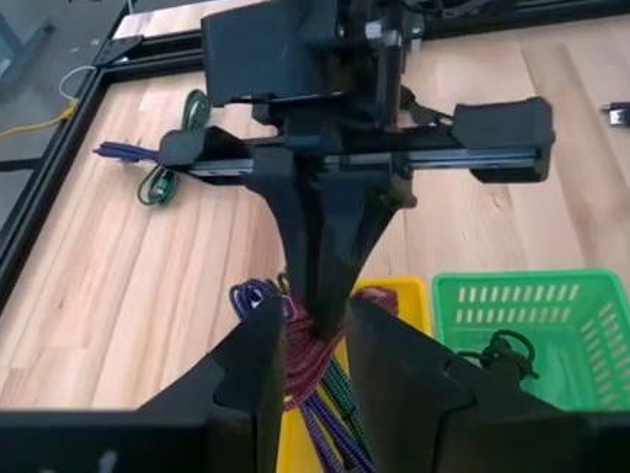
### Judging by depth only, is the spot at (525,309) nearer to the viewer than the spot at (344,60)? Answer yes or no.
No

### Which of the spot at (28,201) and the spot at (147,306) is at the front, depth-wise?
The spot at (147,306)

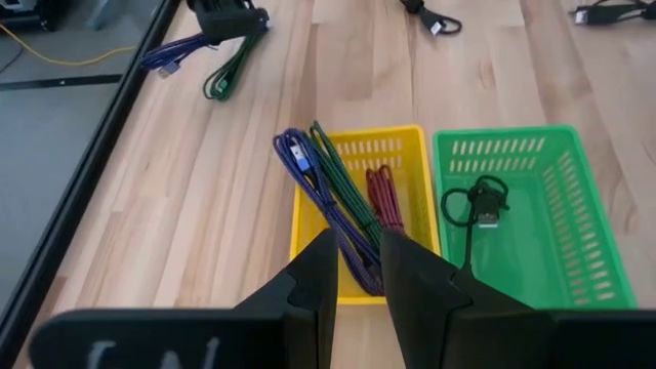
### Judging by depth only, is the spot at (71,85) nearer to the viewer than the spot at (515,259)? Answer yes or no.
No

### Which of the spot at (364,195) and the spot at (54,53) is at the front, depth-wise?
The spot at (364,195)

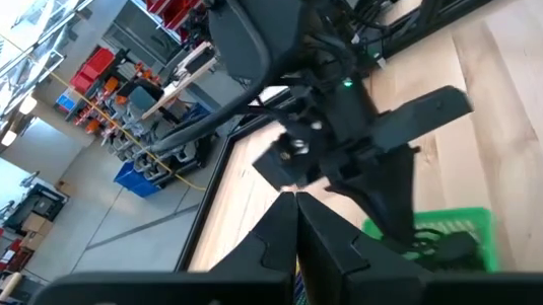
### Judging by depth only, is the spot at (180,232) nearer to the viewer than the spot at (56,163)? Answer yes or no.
Yes

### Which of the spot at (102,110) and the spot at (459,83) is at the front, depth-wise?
The spot at (459,83)

